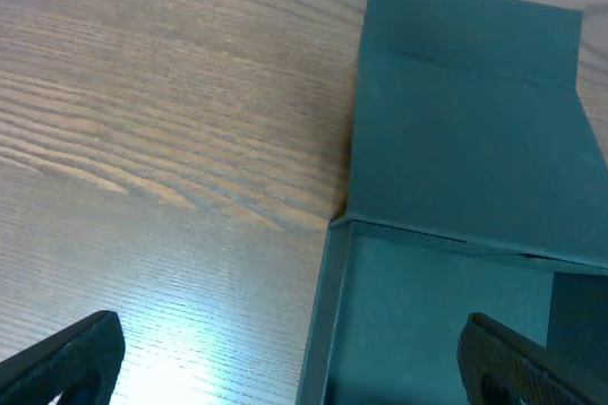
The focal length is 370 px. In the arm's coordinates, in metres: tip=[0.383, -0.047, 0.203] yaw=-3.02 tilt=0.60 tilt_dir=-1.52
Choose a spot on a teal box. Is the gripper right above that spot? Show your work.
Teal box: at (485, 229)
Going straight down, the gripper lands at: (273, 278)
Error right in the picture ≈ 0.137 m
Error up in the picture ≈ 0.038 m
Picture right, in the arm's axes = (cos(yaw), sin(yaw)) = (cos(-3.02), sin(-3.02)) = (-0.993, -0.121)
Picture up, in the arm's axes = (-sin(yaw), cos(yaw)) = (0.121, -0.993)
Move = error right · picture right + error up · picture up = 0.137 · (-0.993, -0.121) + 0.038 · (0.121, -0.993) = (-0.131, -0.054) m
Target = tip + move = (0.383, -0.047) + (-0.131, -0.054) = (0.252, -0.101) m
Length of the move = √((-0.131)² + (-0.054)²) = 0.142 m
Lined up (within 0.02 m)? 0.142 ≥ 0.02, so no
